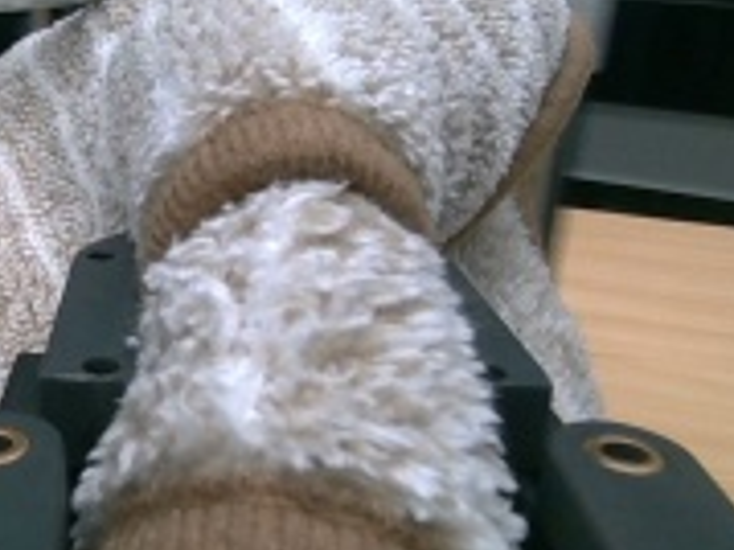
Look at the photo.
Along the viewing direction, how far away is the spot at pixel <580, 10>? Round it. approximately 8 inches
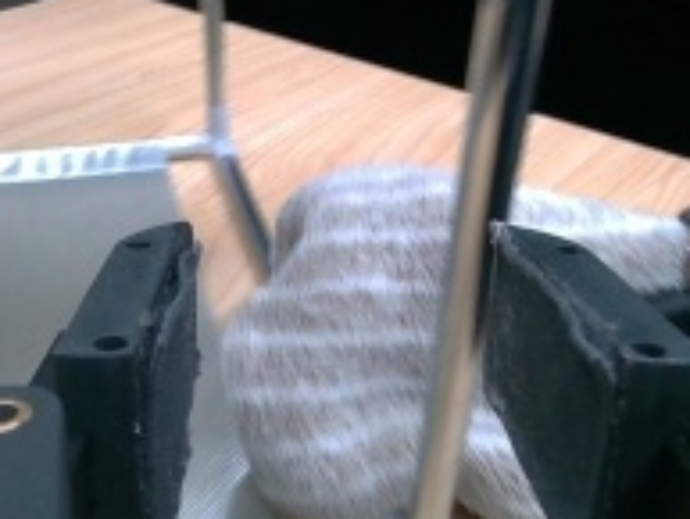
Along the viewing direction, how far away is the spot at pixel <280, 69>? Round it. approximately 20 inches
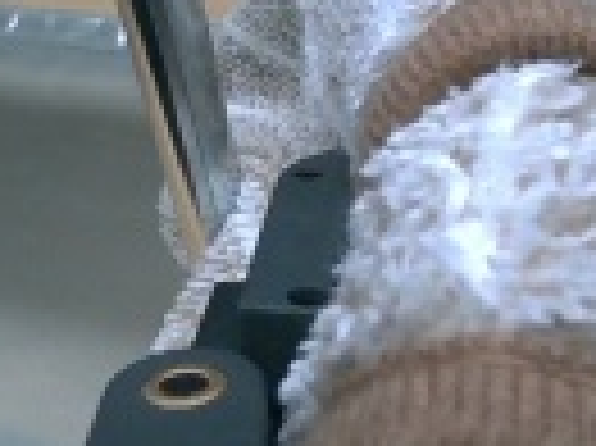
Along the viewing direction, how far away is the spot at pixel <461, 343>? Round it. approximately 3 inches
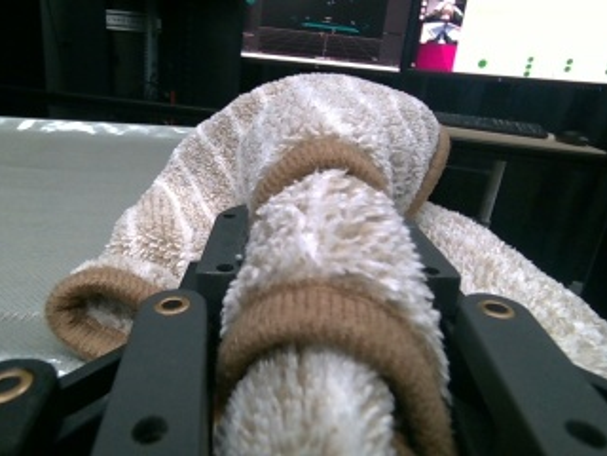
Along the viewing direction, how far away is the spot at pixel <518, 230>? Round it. approximately 74 inches
